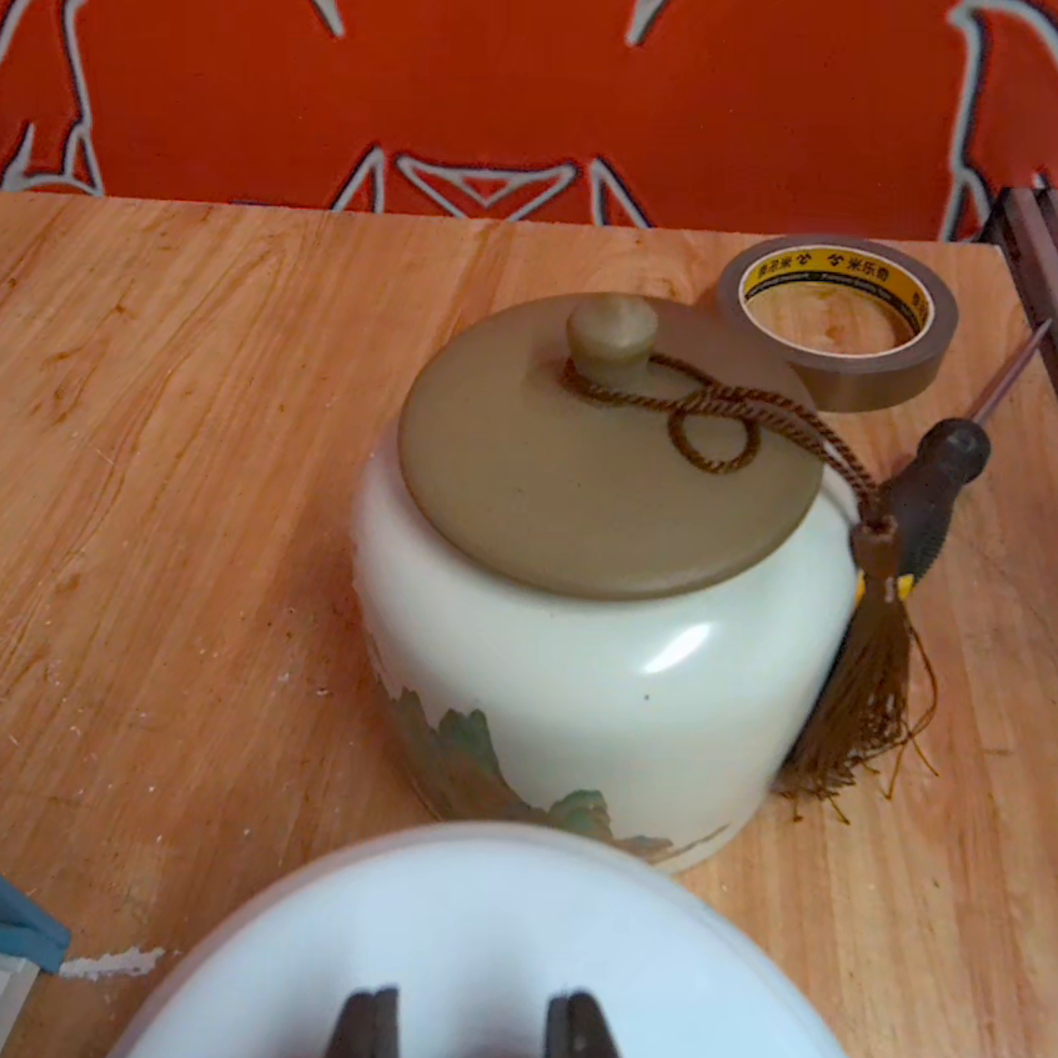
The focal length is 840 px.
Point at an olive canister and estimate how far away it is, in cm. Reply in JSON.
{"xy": [602, 600], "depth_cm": 17.2}
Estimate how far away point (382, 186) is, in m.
0.544
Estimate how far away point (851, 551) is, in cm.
19.2
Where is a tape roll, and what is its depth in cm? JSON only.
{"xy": [852, 381], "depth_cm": 34.3}
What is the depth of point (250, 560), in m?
0.315
